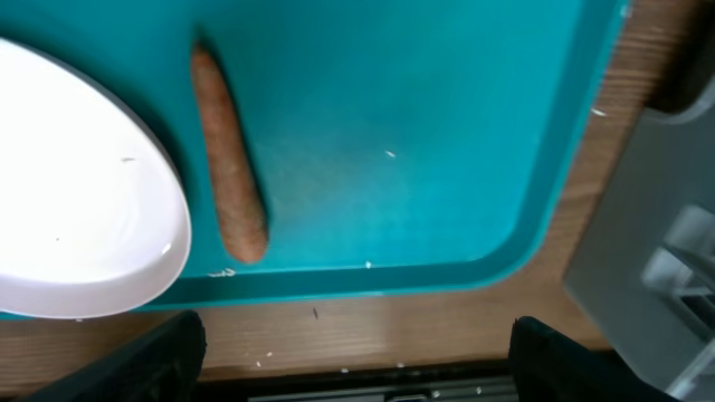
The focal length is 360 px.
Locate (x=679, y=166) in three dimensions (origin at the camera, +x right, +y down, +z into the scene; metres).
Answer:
(0.176, -0.020, 0.197)

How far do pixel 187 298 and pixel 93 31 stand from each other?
6.98 inches

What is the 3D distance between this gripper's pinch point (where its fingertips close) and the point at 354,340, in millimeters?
244

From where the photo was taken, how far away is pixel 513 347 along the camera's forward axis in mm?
95

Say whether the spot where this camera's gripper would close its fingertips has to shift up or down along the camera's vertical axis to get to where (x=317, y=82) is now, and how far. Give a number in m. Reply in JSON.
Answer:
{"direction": "up", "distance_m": 0.097}

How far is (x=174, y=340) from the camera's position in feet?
0.264

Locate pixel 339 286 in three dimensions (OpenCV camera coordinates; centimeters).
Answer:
(-1.5, 6.1, 26.6)

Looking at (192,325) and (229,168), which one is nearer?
(192,325)

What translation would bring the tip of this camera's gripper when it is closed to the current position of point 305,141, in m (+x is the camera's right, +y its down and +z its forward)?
(-0.030, -0.069, 0.112)

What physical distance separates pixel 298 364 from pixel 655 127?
327 mm

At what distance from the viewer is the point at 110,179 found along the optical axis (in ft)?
0.684

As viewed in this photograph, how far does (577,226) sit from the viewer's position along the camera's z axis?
0.872 feet

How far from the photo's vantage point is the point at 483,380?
14.19 inches

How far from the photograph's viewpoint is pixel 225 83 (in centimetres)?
18.2

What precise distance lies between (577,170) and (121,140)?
0.275 meters

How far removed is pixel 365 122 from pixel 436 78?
0.146ft

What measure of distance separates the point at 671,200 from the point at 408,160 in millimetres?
150

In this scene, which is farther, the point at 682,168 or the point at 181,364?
the point at 682,168

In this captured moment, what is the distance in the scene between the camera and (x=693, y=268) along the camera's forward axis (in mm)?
195

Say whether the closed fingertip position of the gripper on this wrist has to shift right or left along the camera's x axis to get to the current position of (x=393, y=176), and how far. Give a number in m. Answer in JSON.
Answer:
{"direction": "right", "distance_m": 0.022}

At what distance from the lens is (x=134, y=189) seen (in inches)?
8.37

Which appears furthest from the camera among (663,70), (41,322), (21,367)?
(21,367)

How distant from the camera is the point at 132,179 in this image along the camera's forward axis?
20.9cm

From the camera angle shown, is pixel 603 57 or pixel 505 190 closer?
pixel 603 57

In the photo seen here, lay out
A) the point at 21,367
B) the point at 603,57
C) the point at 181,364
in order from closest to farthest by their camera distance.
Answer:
the point at 181,364 → the point at 603,57 → the point at 21,367

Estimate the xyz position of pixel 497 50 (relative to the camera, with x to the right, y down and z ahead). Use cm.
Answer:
(7.2, -7.9, 18.9)

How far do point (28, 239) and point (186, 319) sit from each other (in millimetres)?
220
